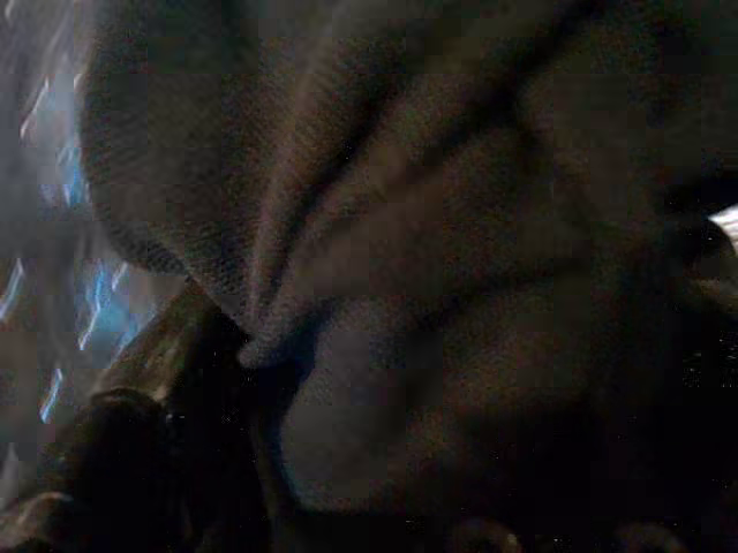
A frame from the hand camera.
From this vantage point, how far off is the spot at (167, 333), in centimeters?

6.6 centimeters

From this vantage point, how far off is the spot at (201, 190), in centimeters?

6.4 centimeters

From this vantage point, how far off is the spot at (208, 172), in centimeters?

6.4 centimeters

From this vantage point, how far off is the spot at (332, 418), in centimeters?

6.4 centimeters

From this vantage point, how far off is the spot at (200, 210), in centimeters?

6.4 centimeters

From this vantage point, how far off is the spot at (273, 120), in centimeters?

6.0 centimeters

